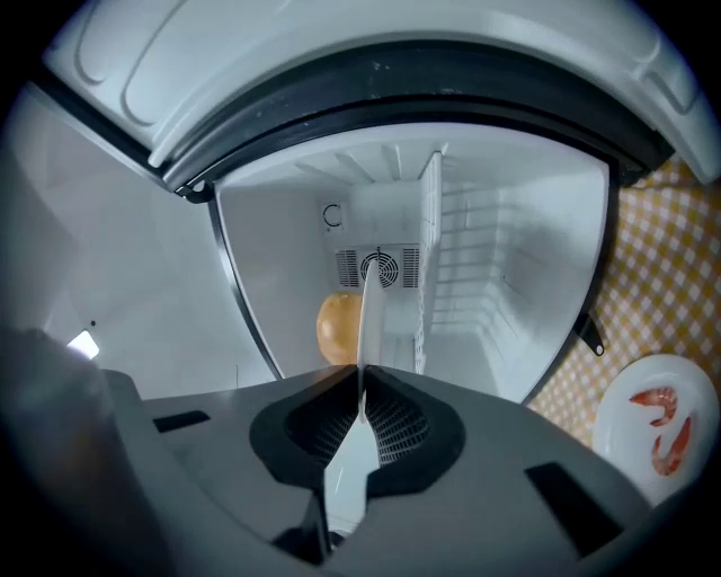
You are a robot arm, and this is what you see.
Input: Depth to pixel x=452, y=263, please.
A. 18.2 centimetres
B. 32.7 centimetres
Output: B
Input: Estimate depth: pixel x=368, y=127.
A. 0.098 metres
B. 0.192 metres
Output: A
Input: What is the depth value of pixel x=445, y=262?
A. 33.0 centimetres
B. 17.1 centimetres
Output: A
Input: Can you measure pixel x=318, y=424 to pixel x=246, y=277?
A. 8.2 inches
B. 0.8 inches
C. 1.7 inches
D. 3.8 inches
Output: A
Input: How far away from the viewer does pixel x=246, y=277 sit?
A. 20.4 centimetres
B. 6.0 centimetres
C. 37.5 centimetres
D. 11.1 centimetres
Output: A
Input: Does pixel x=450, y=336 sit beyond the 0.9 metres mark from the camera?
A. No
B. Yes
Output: A
